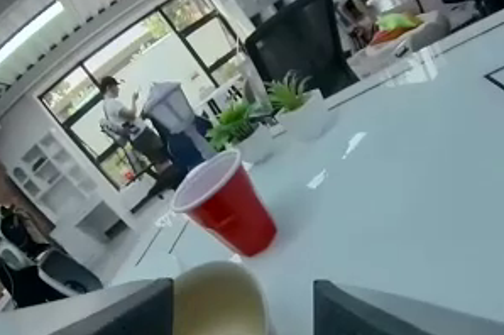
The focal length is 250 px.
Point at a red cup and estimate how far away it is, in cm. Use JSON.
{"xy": [219, 197], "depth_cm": 18.7}
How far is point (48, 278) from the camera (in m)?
1.258
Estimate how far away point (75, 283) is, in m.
1.385
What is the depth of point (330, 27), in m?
1.019
